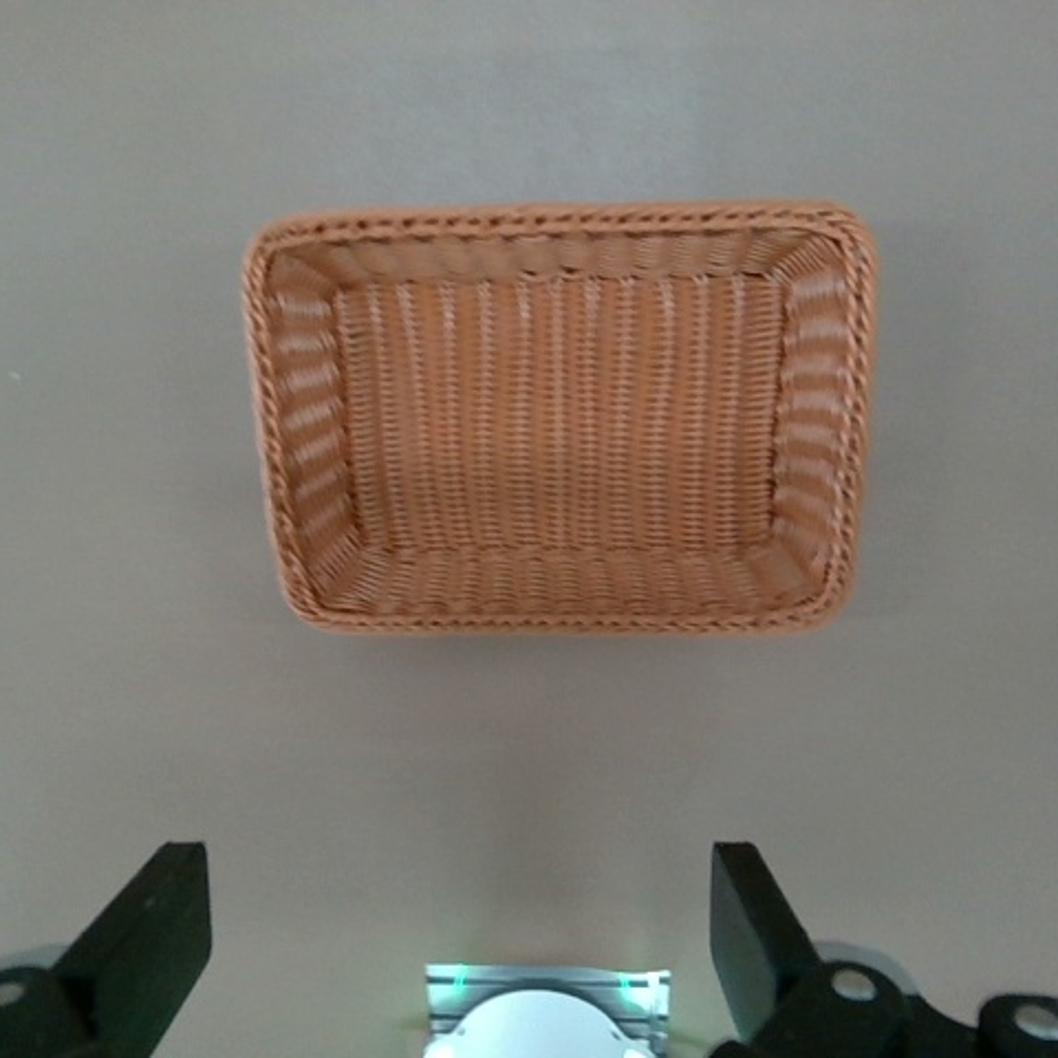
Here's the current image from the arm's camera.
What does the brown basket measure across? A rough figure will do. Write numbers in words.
twenty-four centimetres
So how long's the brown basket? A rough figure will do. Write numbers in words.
thirty-four centimetres
